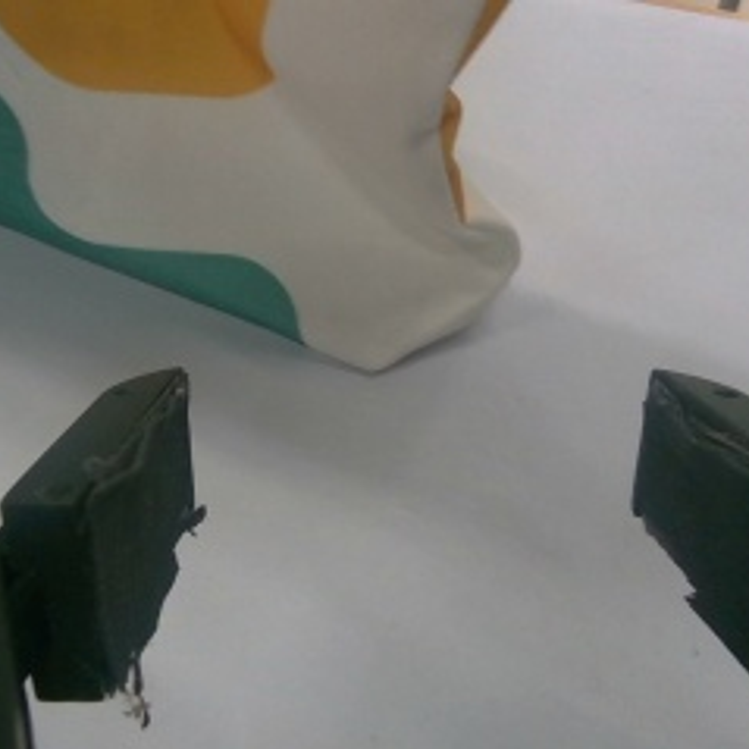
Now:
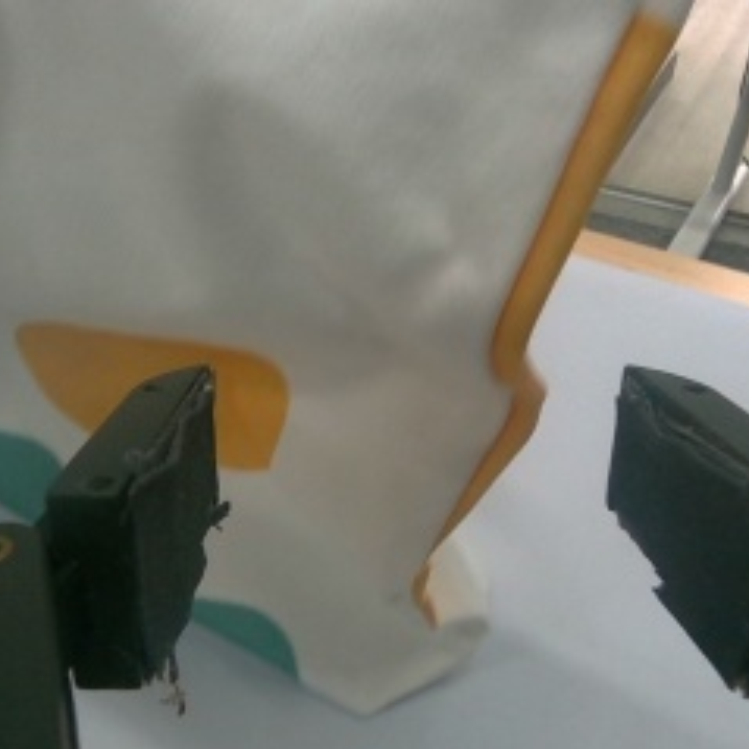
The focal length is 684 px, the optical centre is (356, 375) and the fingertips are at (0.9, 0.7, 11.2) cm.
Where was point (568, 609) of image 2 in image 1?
[599, 275]
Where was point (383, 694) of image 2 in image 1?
[396, 346]
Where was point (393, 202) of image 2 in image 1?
out of view
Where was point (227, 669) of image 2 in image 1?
[214, 341]
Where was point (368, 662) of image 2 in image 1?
[378, 312]
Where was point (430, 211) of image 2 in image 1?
out of view
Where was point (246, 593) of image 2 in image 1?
[234, 245]
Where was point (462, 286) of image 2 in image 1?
out of view
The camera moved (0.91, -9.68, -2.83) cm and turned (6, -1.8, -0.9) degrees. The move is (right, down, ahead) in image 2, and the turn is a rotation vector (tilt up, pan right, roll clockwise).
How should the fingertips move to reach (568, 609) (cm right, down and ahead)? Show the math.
In image 1: (599, 275)
Lens distortion: small
Without the rotation = (599, 275) rotated by (-6, 1.8, 0.9) degrees = (622, 351)
Disparity in y = 351 - 609 = -258 px
Pixels from centre = 351 - 375 = -24 px
Depth = (focal length × move down - pixels from centre × move ahead) / disparity = (684 × (-9.68) - (-24) × (-2.83)) / (-258) = (-6621.12 - 67.92) / (-258) = -6689.04 / (-258) = 25.9 cm
Right of the camera = (x - centre x) × depth / focal length = (568 - 356) × 25.9 / 684 = 8.0 cm
Down from the camera = (y - centre y) × depth / focal length = (609 - 375) × 25.9 / 684 = 8.9 cm
From the fingertips = (right, down, depth) - fingertips = (8.0, 8.9, 25.9) - (0.9, 0.7, 11.2) = (7.1, 8.2, 14.7) cm
Between the fingers? no
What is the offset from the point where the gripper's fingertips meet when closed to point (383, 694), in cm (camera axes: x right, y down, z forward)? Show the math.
In image 1: (396, 346)
Lens distortion: small
Without the rotation = (396, 346) rotated by (-6, 1.8, 0.9) degrees = (418, 419)
Disparity in y = 419 - 694 = -275 px
Pixels from centre = 419 - 375 = 44 px
Depth = (focal length × move down - pixels from centre × move ahead) / disparity = (684 × (-9.68) - 44 × (-2.83)) / (-275) = (-6621.12 - (-124.52)) / (-275) = -6496.6 / (-275) = 23.6 cm
Right of the camera = (x - centre x) × depth / focal length = (383 - 356) × 23.6 / 684 = 0.9 cm
Down from the camera = (y - centre y) × depth / focal length = (694 - 375) × 23.6 / 684 = 11.0 cm
From the fingertips = (right, down, depth) - fingertips = (0.9, 11.0, 23.6) - (0.9, 0.7, 11.2) = (0.0, 10.3, 12.4) cm
Between the fingers? no
